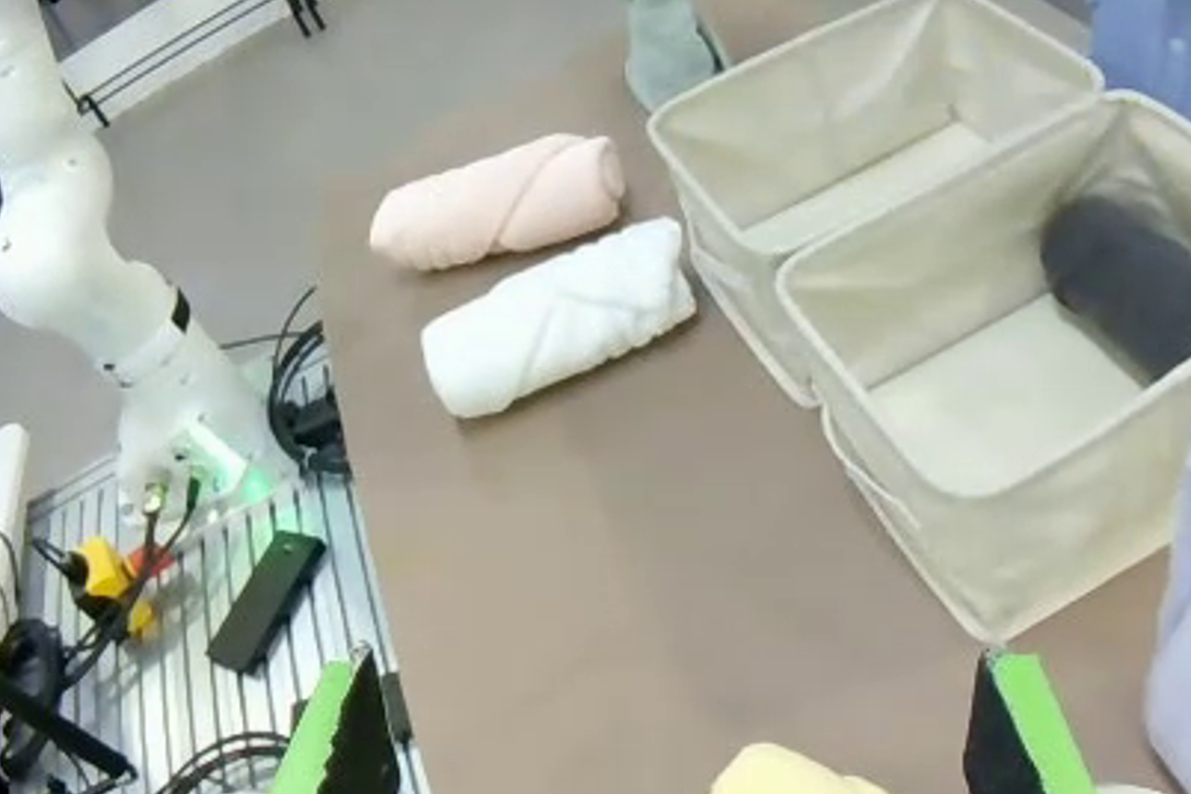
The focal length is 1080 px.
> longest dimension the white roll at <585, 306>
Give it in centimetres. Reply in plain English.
The object referred to as the white roll at <585, 306> is roughly 20.3 centimetres long.
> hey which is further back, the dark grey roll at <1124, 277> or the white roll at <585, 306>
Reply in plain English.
From the camera's viewpoint, the farther of the dark grey roll at <1124, 277> and the white roll at <585, 306> is the white roll.
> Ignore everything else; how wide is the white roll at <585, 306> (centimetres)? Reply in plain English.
The real width of the white roll at <585, 306> is roughly 8.5 centimetres.
